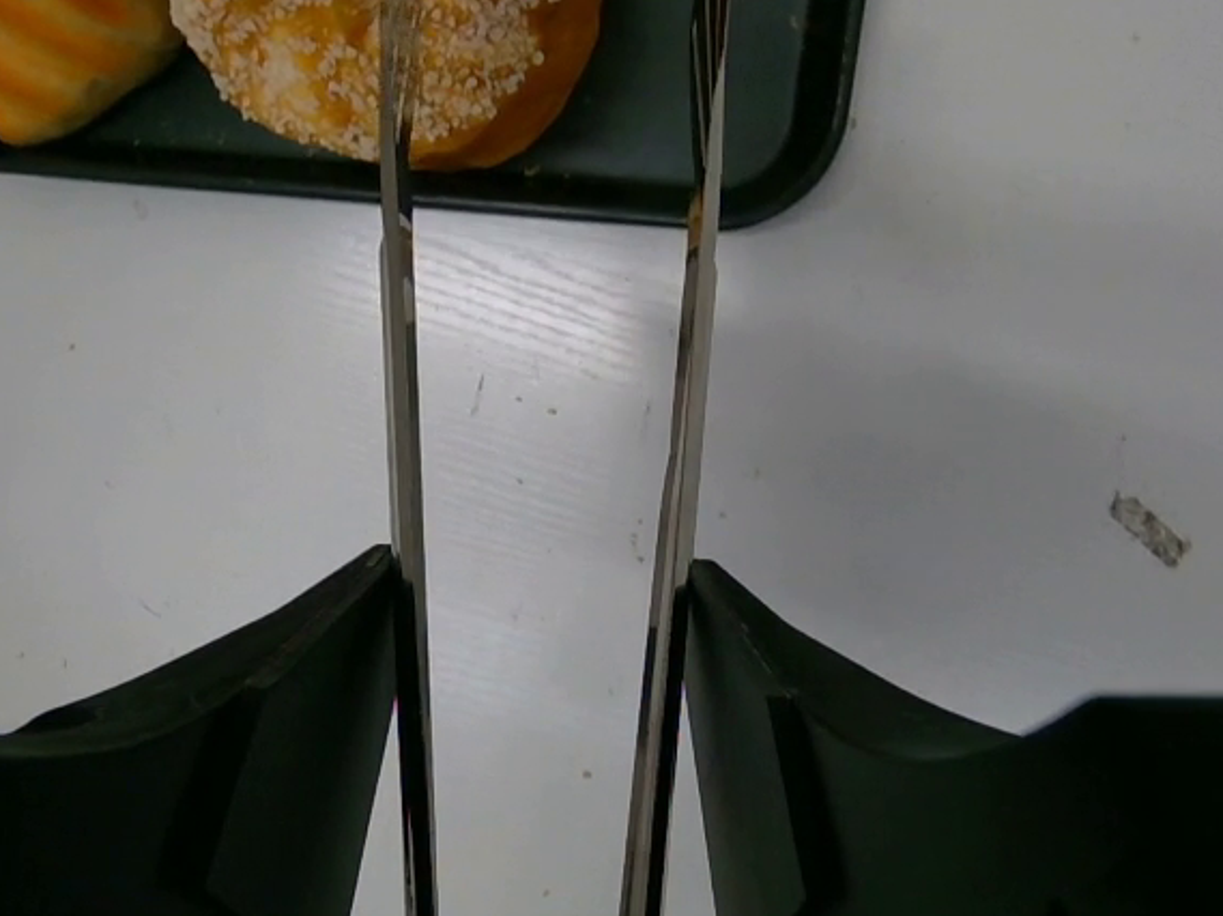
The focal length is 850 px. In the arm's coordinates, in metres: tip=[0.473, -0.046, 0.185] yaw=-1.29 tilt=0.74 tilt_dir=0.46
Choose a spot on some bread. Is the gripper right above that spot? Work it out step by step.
Bread: at (497, 37)
Going straight down, the gripper lands at: (635, 448)
Gap right in the picture ≈ -0.030 m
Gap up in the picture ≈ 0.118 m
Picture right, in the arm's axes = (cos(yaw), sin(yaw)) = (cos(-1.29), sin(-1.29)) = (0.277, -0.961)
Picture up, in the arm's axes = (-sin(yaw), cos(yaw)) = (0.961, 0.277)
Move = gap right · picture right + gap up · picture up = -0.030 · (0.277, -0.961) + 0.118 · (0.961, 0.277) = (0.105, 0.062) m
Goal = tip + move = (0.473, -0.046) + (0.105, 0.062) = (0.578, 0.016) m
Distance to move = √(0.105² + 0.062²) = 0.122 m
Lined up (within 0.02 m)? 0.122 ≥ 0.02, so no
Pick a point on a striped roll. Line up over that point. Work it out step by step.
Striped roll: at (59, 26)
Going straight down, the gripper lands at: (635, 448)
Gap right in the picture ≈ -0.190 m
Gap up in the picture ≈ 0.142 m
Picture right, in the arm's axes = (cos(yaw), sin(yaw)) = (cos(-1.29), sin(-1.29)) = (0.277, -0.961)
Picture up, in the arm's axes = (-sin(yaw), cos(yaw)) = (0.961, 0.277)
Move = gap right · picture right + gap up · picture up = -0.190 · (0.277, -0.961) + 0.142 · (0.961, 0.277) = (0.084, 0.222) m
Goal = tip + move = (0.473, -0.046) + (0.084, 0.222) = (0.557, 0.176) m
Distance to move = √(0.084² + 0.222²) = 0.237 m
Already lined up (within 0.02 m)? 0.237 ≥ 0.02, so no
